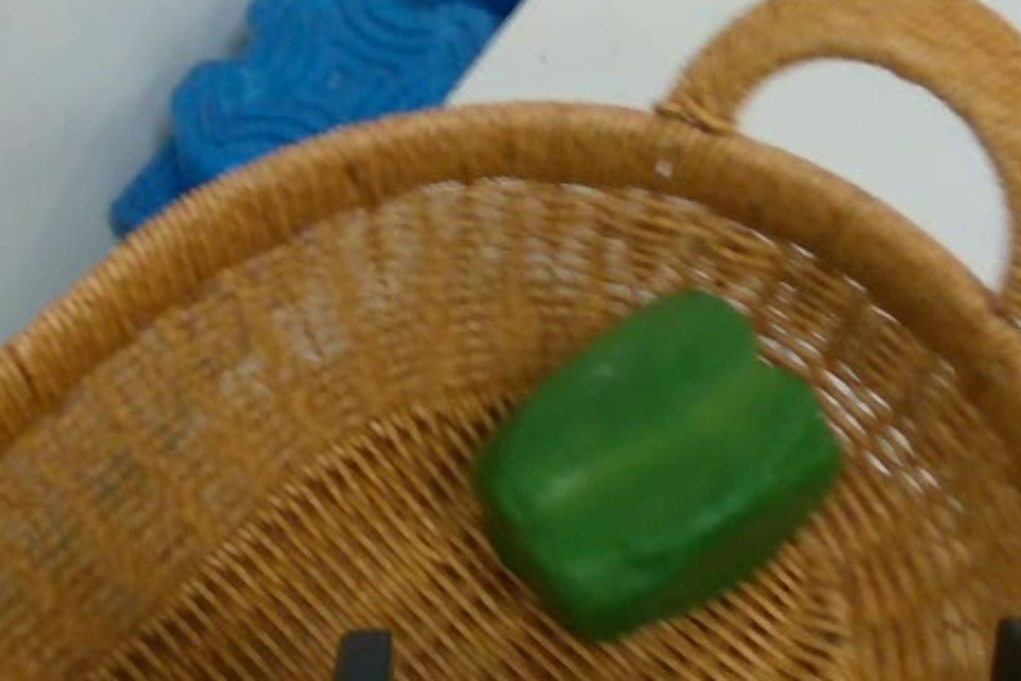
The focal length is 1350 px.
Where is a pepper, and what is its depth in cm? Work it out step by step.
Position in the image: (657, 460)
Edge pixels: (531, 587), (770, 364)
Apparent size = sqrt((770 - 531)^2 + (587 - 364)^2) = 327 px
Real size ≈ 7.4 cm
Distance = focal length * real size / apparent size = 1350 * 7.4 / 327 = 30.6 cm
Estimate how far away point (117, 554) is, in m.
0.356
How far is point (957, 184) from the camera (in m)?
0.420
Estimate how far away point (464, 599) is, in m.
0.359
